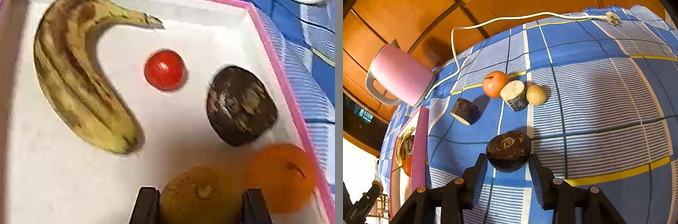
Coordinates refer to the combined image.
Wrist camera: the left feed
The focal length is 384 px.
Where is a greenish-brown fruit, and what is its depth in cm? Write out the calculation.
Pixel: (200, 207)
Endpoints: (159, 207), (242, 207)
Apparent size = 242 - 159 = 83 px
Real size: about 2.4 cm
Distance = focal length * real size / apparent size = 384 * 2.4 / 83 = 11.1 cm
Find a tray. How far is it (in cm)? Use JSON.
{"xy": [2, 163], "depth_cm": 17.3}
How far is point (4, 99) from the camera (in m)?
0.193
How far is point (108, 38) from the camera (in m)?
0.253
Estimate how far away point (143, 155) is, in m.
0.208
